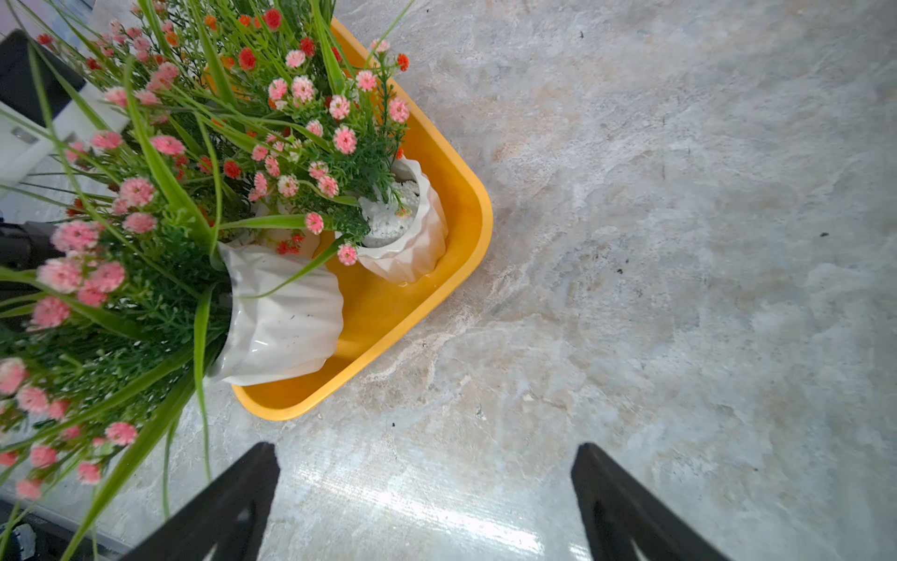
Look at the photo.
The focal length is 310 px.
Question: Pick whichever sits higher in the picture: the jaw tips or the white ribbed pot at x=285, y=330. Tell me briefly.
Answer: The white ribbed pot at x=285, y=330 is higher in the picture.

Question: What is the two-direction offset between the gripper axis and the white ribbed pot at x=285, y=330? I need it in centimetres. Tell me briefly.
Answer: Move 10.4 cm to the left and 4.1 cm down.

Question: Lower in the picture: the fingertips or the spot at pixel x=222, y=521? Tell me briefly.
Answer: The spot at pixel x=222, y=521 is lower in the picture.

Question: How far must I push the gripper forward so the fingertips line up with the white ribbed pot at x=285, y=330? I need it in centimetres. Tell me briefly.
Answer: Looks like 12.1 cm.

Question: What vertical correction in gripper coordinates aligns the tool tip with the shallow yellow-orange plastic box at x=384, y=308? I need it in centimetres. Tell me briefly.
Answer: Go 8.6 cm down.

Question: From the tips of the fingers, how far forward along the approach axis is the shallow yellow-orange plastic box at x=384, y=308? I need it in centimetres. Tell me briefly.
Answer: 22.3 cm forward.

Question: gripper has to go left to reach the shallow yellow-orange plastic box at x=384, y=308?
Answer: yep

